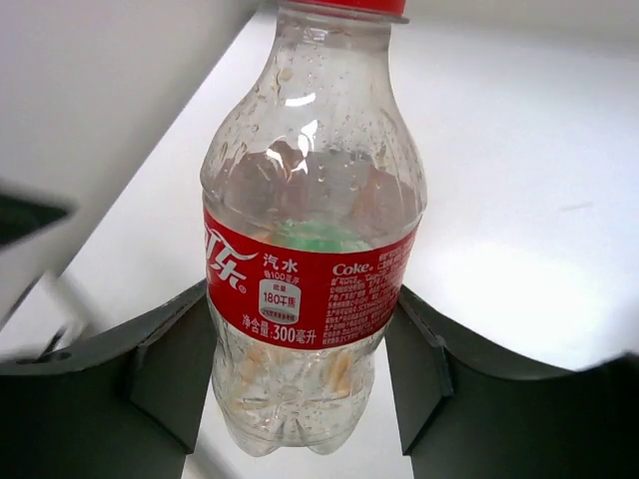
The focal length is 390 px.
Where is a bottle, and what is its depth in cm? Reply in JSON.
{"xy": [312, 177], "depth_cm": 9.6}
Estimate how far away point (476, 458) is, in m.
0.07
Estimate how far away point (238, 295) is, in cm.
10.4
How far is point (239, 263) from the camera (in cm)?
9.9
